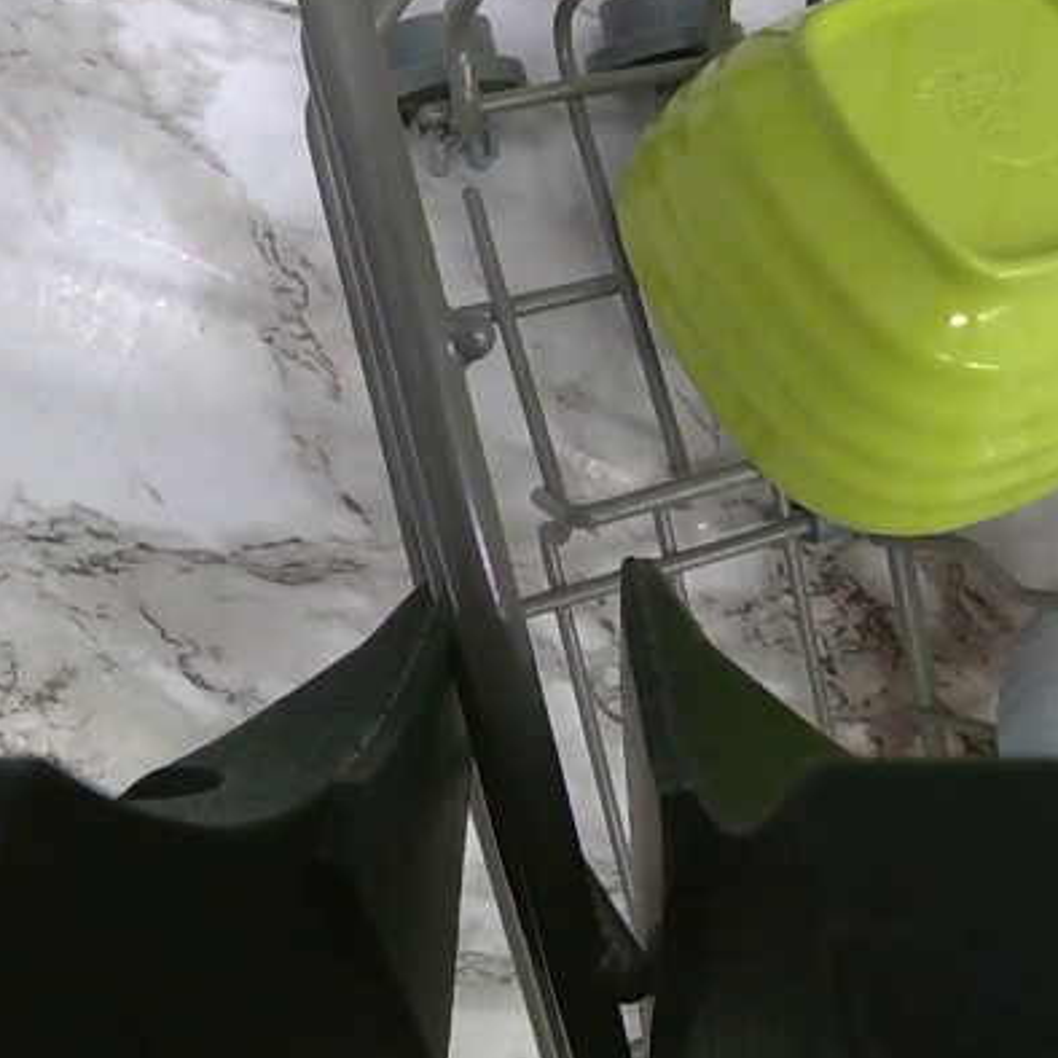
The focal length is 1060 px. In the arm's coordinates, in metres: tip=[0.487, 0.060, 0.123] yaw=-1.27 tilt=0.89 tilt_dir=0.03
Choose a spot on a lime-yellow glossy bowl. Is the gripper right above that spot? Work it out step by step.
Lime-yellow glossy bowl: at (922, 221)
Going straight down, the gripper lands at: (429, 517)
Offset right in the picture ~ 0.051 m
Offset up in the picture ~ 0.051 m
Picture right, in the arm's axes = (cos(yaw), sin(yaw)) = (cos(-1.27), sin(-1.27)) = (0.296, -0.955)
Picture up, in the arm's axes = (-sin(yaw), cos(yaw)) = (0.955, 0.296)
Move = offset right * picture right + offset up * picture up = 0.051 * (0.296, -0.955) + 0.051 * (0.955, 0.296) = (0.064, -0.034) m
Target = tip + move = (0.487, 0.060) + (0.064, -0.034) = (0.551, 0.026) m
Length of the move = sqrt(0.064**2 + (-0.034)**2) = 0.072 m
Lined up (within 0.02 m)? 0.072 >= 0.02, so no
